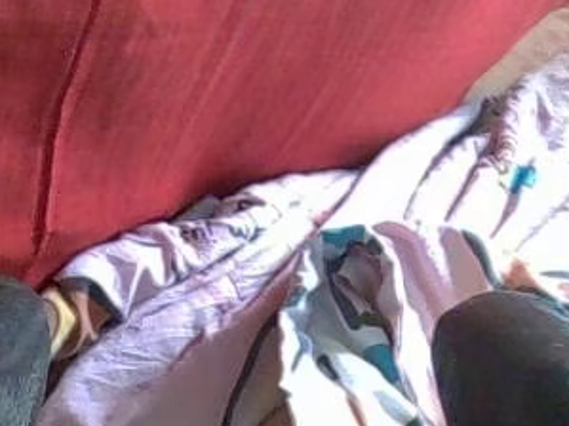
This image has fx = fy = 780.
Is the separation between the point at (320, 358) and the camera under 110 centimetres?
yes

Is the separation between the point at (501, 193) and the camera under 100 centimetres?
yes

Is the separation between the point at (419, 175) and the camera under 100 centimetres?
yes

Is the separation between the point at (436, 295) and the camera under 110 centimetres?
yes

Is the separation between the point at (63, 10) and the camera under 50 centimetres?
yes

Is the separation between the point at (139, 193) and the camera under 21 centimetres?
no

